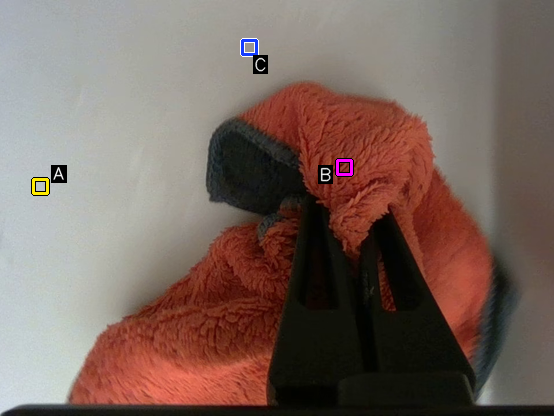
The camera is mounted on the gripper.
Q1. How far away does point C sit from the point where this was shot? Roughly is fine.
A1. Its depth is about 13 centimeters.

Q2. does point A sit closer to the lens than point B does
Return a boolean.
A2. False

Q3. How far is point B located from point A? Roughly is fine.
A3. Straight line: 11 centimeters.

